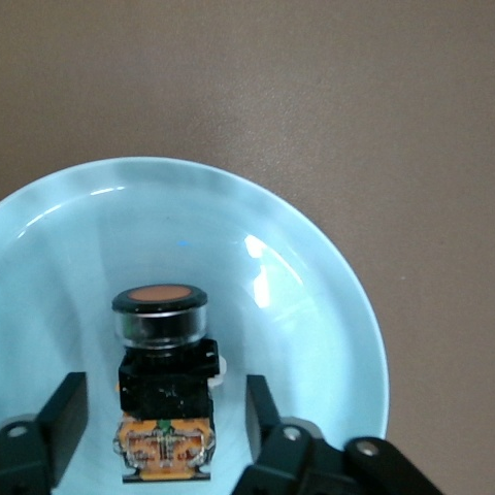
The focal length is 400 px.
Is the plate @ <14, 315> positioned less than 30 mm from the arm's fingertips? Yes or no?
no
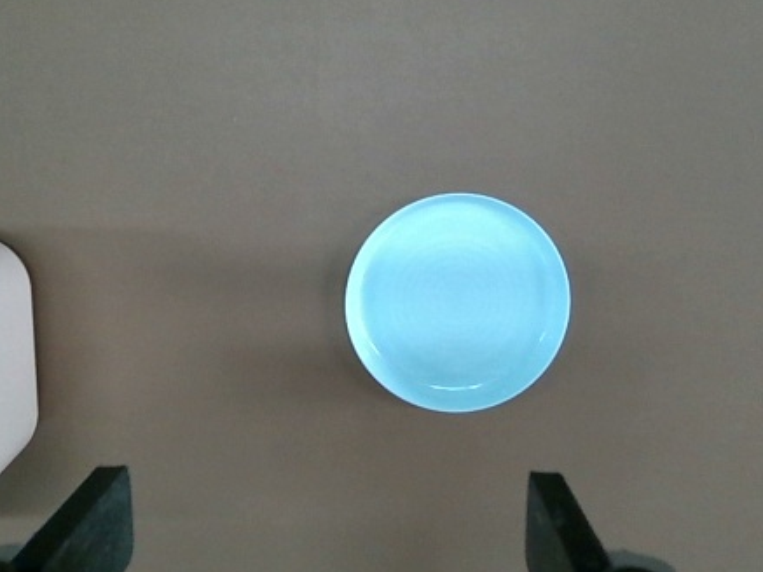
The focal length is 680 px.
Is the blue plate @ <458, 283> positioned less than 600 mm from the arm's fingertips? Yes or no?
yes
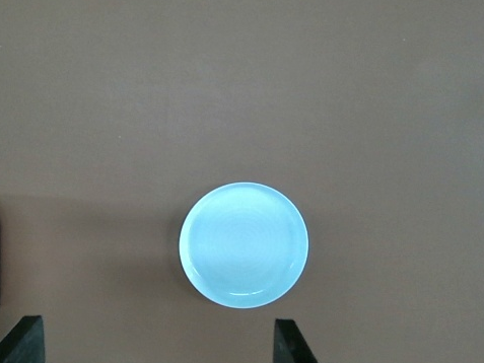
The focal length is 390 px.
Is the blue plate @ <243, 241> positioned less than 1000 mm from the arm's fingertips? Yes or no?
yes
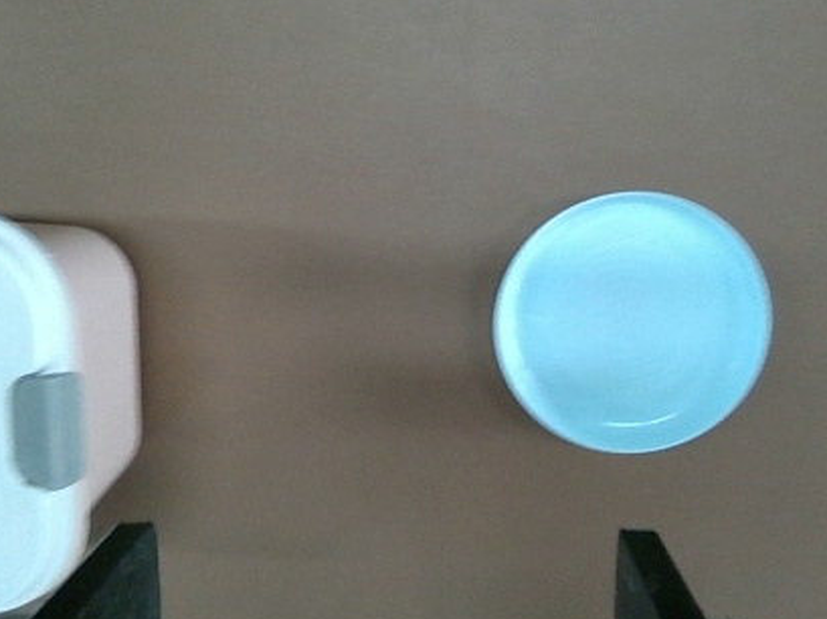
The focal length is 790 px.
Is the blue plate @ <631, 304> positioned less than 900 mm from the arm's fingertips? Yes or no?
yes
